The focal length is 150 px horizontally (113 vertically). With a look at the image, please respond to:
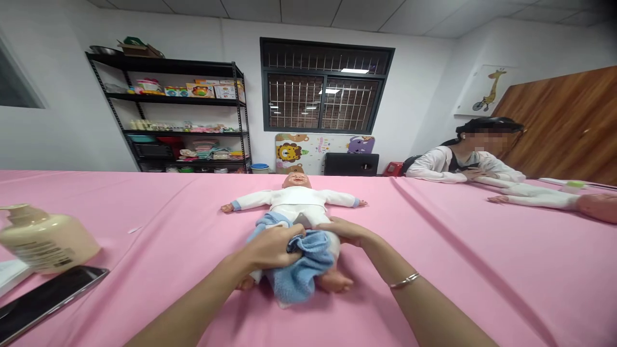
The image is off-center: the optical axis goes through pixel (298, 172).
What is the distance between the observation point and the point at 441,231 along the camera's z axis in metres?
0.421

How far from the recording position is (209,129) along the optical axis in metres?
2.062

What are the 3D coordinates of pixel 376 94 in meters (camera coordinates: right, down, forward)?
(1.120, -1.486, 2.202)

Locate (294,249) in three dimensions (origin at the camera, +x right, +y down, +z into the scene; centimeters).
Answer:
(-0.7, 17.1, 25.9)

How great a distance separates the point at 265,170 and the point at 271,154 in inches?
13.62

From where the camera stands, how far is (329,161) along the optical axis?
240.3cm

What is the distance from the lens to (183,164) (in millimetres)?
2387

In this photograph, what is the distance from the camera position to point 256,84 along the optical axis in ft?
6.616

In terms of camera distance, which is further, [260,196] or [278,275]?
[260,196]

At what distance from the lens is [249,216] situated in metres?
0.485

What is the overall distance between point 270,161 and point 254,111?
0.953m

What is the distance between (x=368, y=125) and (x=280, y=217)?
2.656m

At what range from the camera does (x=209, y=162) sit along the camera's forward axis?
90.96 inches

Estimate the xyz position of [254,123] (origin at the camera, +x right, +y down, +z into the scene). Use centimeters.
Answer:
(-62.6, -93.9, 218.5)

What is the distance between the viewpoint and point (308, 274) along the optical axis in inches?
9.37

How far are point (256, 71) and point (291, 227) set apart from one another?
2532 mm

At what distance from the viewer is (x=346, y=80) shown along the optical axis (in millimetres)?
2285

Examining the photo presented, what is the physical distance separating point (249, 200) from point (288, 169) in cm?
194.6

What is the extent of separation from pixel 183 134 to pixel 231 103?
926mm
